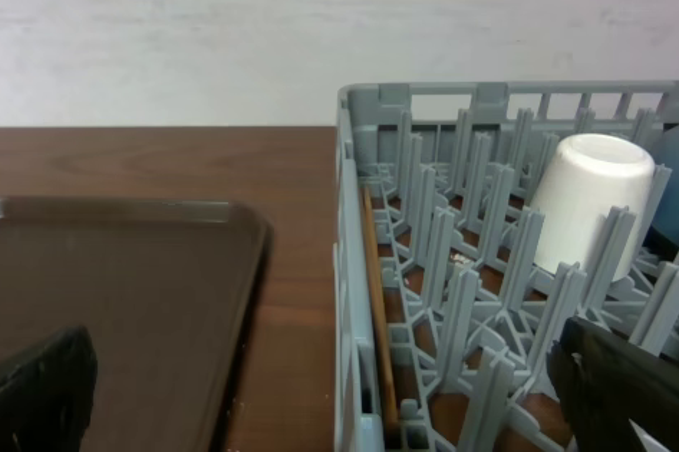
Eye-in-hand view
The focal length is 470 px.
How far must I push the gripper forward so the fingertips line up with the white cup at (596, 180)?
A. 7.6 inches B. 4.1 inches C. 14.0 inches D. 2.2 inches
A
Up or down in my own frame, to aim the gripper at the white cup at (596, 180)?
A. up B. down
B
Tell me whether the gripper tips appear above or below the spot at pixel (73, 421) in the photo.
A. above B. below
A
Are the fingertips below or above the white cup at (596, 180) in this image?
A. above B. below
B
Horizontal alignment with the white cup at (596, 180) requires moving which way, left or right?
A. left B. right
B
